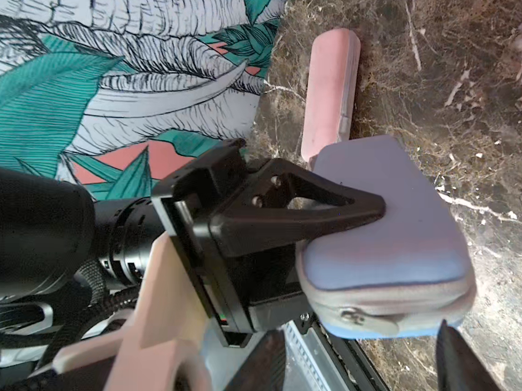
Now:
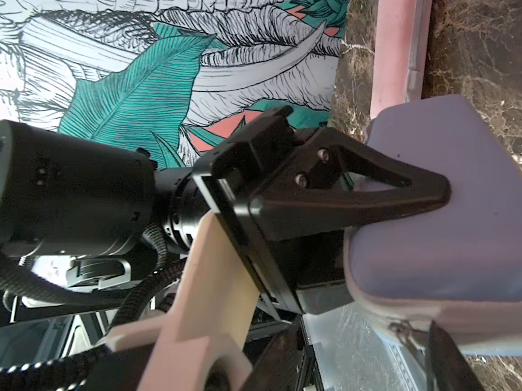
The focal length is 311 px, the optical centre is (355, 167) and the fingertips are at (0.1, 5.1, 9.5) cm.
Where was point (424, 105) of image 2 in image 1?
[362, 143]
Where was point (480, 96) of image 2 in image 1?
[400, 142]
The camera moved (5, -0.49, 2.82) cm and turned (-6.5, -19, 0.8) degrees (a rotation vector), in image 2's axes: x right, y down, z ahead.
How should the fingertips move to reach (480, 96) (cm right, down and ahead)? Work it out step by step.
Match in image 1: (400, 142)
Lens distortion: small
With the camera's turn undone = (400, 142) rotated by (6.5, 19, -0.8) degrees = (516, 99)
Disparity in x = 516 - 480 = 36 px
Pixels from centre = 516 - 355 = 161 px
Depth = (focal length · move right - pixels from centre · move ahead) / disparity = (311 · 5 - 161 · 2.82) / 36 = (1555 - 454.02) / 36 = 1100.98 / 36 = 30.6 cm
Right of the camera ≈ 12.4 cm
Down from the camera ≈ -6.6 cm
From the fingertips = (right, down, depth) - fingertips = (12.4, -6.6, 30.6) - (0.1, 5.1, 9.5) = (12.3, -11.7, 21.1) cm
Would the fingertips close on that exact spot? no
